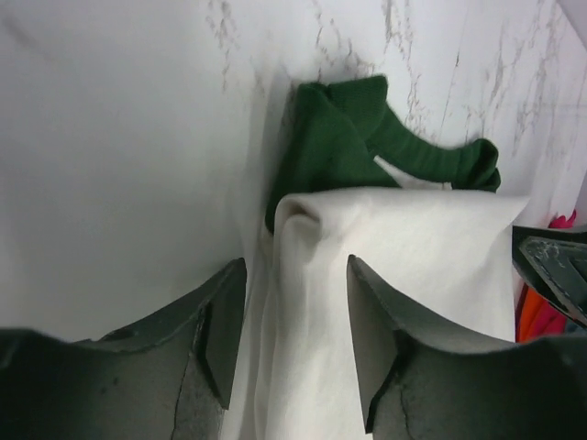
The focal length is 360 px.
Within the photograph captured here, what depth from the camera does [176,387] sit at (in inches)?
2.59

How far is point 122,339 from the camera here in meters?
0.07

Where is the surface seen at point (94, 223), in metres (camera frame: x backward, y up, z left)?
(-0.111, -0.001, 0.064)

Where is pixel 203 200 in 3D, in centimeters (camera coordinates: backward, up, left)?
(-13.4, 0.8, 3.6)

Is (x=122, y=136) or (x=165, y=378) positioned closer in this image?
(x=165, y=378)

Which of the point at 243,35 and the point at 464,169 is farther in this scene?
the point at 464,169

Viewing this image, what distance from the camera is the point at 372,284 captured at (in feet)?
0.37

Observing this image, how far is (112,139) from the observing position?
0.355 ft

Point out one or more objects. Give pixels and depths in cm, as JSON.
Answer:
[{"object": "green cloth", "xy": [338, 147], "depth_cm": 15.2}]

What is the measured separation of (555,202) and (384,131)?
0.44 m

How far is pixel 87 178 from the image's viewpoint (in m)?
0.11

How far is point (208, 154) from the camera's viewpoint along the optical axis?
0.429 ft

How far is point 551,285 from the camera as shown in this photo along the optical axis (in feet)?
0.93

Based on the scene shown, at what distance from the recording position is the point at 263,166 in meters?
0.15

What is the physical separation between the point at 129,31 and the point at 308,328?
4.76 inches

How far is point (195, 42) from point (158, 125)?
3.0 centimetres

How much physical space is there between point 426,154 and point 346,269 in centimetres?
10.7

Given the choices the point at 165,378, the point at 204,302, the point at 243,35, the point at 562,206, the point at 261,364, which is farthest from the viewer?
the point at 562,206
